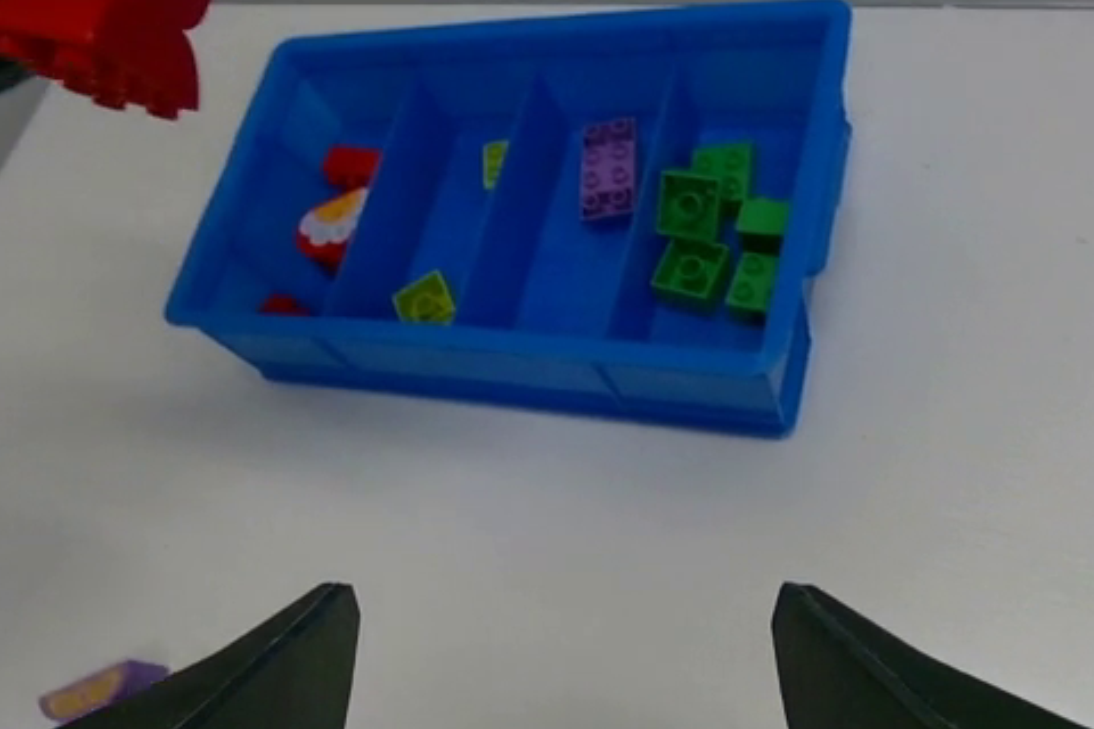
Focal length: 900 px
Suppose a gap were cut just big enough for the green brick at (689, 210) to drop through. Could the blue tray at (557, 85) be dropped through it?
(A) no (B) yes
Answer: A
When packing a bag, which of the green brick at (689, 210) or the blue tray at (557, 85) is the bulkier item to fit in?
(A) the green brick (B) the blue tray
Answer: B
